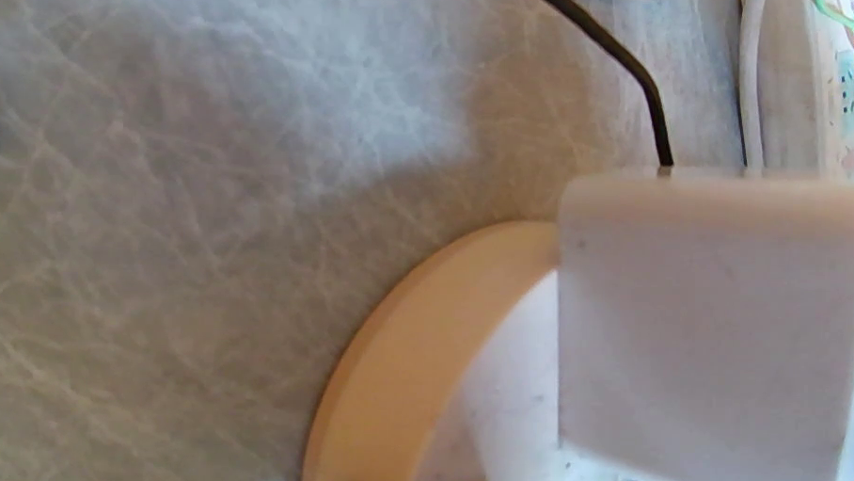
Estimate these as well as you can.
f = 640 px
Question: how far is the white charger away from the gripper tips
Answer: About 0.058 m.

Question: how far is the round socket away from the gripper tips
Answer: About 0.023 m.

